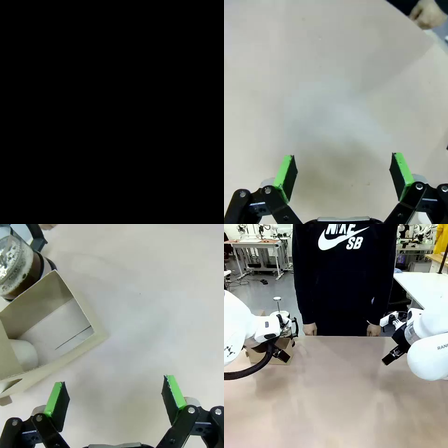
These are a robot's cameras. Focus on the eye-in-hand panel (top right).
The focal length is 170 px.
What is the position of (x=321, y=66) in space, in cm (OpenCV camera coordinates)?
(-2.3, -7.1, 26.1)

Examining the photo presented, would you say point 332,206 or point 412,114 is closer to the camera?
point 332,206

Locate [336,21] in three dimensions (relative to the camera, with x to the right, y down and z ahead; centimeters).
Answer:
(0.0, -16.1, 27.4)

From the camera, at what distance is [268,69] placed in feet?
0.82

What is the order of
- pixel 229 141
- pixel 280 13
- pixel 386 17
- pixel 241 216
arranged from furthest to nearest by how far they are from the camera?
pixel 386 17 → pixel 280 13 → pixel 229 141 → pixel 241 216

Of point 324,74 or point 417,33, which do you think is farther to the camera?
point 417,33

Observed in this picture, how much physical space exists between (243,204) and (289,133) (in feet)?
0.56

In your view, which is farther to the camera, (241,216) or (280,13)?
(280,13)

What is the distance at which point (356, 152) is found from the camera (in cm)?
25.3

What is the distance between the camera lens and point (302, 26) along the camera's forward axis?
0.868 ft

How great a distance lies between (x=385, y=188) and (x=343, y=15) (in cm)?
31.1

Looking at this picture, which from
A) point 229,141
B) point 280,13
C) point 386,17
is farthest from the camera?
point 386,17

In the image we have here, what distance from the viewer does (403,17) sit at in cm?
29.7

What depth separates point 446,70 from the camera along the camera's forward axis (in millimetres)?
297

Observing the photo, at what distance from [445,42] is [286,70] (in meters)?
1.72

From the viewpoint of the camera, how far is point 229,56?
0.792 feet

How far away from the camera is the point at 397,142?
0.27m

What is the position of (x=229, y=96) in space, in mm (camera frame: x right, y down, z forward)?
(-171, -25, 235)

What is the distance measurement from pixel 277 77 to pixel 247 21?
0.13 metres

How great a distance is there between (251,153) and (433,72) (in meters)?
0.36

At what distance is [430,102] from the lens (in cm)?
28.2

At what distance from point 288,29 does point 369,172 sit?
27.1cm

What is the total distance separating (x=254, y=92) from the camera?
242mm
